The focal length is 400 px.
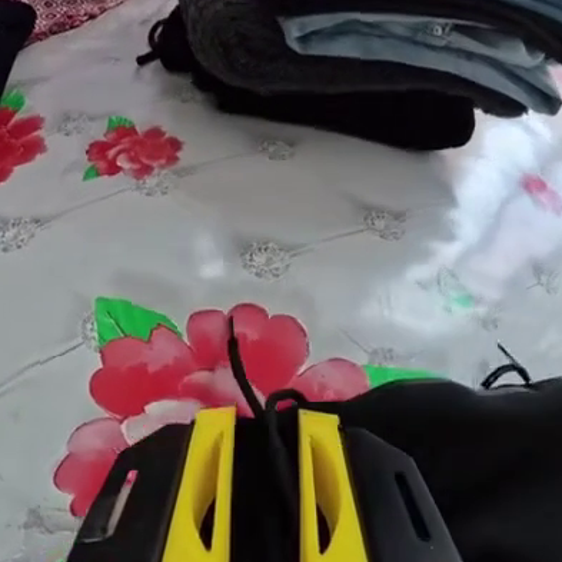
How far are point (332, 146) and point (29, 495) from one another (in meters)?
0.44

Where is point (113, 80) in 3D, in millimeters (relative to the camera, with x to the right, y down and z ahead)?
(-196, -258, 461)

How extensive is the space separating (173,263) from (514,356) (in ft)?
1.06

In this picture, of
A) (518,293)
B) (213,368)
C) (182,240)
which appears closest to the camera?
(213,368)

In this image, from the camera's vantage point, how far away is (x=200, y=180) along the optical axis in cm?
38.0

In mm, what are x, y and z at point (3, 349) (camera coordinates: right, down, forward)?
(-201, 36, 251)

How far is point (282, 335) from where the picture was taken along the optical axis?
12.04 inches

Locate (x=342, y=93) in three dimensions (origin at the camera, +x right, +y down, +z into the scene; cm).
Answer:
(6.4, -20.4, 42.5)

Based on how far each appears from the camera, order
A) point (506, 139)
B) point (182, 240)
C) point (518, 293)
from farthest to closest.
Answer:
1. point (506, 139)
2. point (518, 293)
3. point (182, 240)

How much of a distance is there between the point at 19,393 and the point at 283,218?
10.28 inches

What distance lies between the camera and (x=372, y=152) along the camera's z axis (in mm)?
469

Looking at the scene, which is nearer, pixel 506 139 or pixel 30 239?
pixel 30 239

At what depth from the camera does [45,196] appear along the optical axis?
0.34 meters

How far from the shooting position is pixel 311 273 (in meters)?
0.35

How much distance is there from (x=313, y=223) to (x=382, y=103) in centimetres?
17.7

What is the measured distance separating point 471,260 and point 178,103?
360mm

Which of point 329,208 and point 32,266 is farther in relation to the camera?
point 329,208

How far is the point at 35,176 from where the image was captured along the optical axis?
0.35 m

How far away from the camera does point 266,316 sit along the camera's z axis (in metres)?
0.31

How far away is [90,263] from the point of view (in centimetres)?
30.6

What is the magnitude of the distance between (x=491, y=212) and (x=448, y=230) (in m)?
0.10

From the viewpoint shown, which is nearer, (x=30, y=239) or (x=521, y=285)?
(x=30, y=239)

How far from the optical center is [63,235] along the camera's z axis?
1.038ft
